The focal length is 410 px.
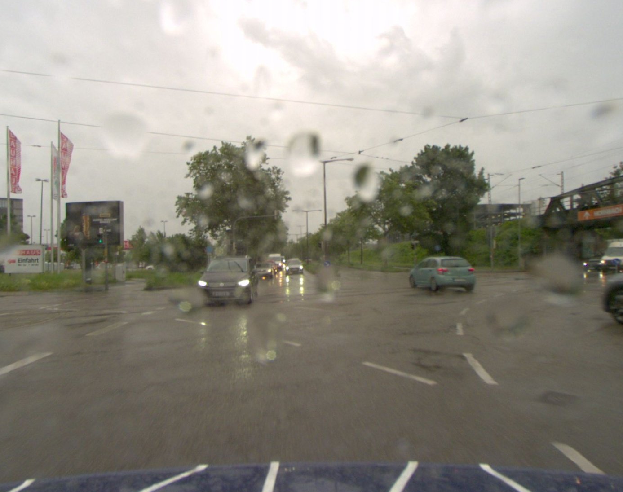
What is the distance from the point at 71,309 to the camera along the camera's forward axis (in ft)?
42.7

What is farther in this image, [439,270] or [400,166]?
[400,166]

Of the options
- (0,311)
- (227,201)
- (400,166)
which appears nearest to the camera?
(0,311)

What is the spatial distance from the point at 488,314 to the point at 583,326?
223 cm

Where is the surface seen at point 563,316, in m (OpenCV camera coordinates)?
(6.28, 1.80, 10.88)

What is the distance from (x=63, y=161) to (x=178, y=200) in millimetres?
10289

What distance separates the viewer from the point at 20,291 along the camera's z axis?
19.8 metres

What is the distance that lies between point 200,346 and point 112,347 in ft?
5.35

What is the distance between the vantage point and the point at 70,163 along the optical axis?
29.9 m

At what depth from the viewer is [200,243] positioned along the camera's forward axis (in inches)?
2038

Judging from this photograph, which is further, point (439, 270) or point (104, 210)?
point (104, 210)

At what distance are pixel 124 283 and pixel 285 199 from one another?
71.3ft

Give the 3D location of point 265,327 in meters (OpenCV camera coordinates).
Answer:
(-1.08, 1.87, 9.21)

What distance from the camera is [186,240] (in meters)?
51.2

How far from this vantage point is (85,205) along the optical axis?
24807mm

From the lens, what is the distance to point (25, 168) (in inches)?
1229

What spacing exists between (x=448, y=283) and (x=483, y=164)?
51572 millimetres

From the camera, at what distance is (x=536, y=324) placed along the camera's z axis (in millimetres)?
9771

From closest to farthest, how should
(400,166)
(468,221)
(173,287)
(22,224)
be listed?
(173,287) → (22,224) → (468,221) → (400,166)

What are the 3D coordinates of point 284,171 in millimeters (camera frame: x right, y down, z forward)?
(-2885, -7520, 41484)

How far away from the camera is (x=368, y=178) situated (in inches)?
2089

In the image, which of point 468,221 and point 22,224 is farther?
point 468,221

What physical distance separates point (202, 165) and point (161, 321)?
33450 mm
